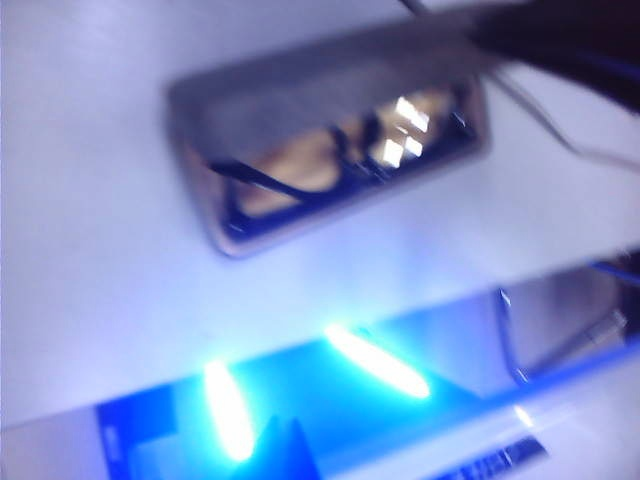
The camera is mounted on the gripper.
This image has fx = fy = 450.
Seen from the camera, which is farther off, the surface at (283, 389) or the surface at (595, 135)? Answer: surface at (595, 135)
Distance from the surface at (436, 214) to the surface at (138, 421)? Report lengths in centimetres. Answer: 19.0
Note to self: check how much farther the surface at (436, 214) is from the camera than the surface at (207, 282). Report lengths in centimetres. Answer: 5.0
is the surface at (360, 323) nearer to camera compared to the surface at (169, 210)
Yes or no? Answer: No
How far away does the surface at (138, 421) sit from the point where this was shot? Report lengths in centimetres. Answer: 21.4
